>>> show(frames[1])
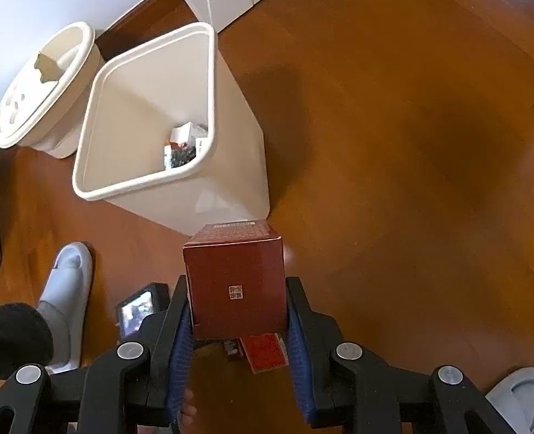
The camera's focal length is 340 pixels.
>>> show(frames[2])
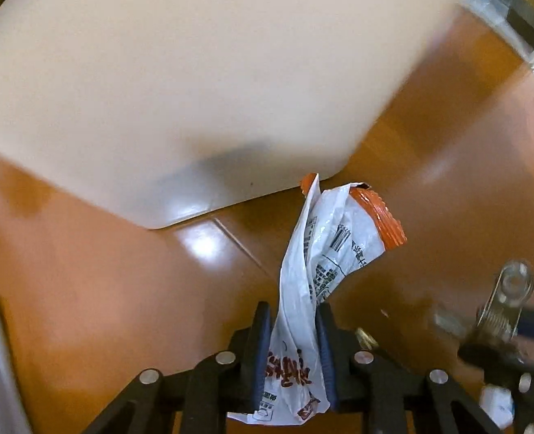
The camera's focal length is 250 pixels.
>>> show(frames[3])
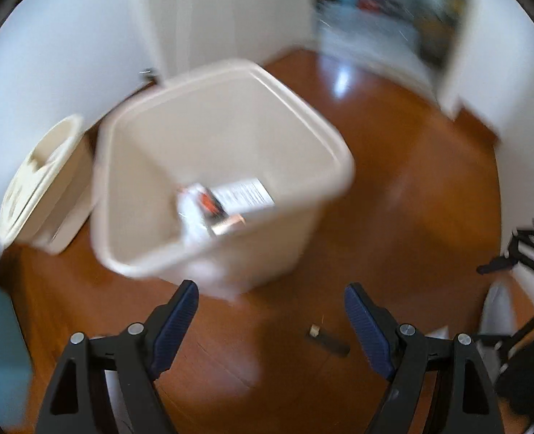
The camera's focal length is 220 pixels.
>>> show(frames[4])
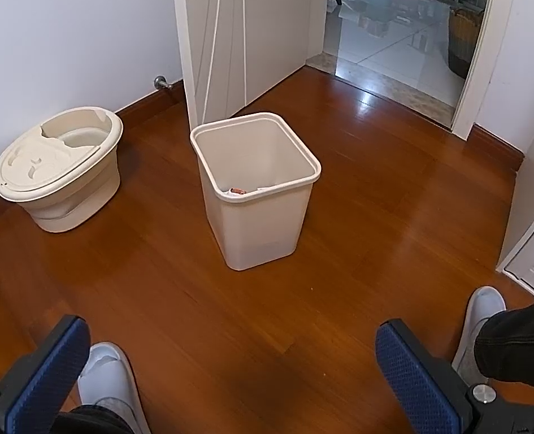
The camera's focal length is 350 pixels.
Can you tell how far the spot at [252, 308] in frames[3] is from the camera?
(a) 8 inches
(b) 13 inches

b

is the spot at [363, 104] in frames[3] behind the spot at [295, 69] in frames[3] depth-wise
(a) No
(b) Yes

a

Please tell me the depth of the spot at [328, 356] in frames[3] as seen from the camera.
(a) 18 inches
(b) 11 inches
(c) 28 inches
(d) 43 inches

b

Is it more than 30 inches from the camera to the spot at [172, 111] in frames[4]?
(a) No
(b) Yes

b

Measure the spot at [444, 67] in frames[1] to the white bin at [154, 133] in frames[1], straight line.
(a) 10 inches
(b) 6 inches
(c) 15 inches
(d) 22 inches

d

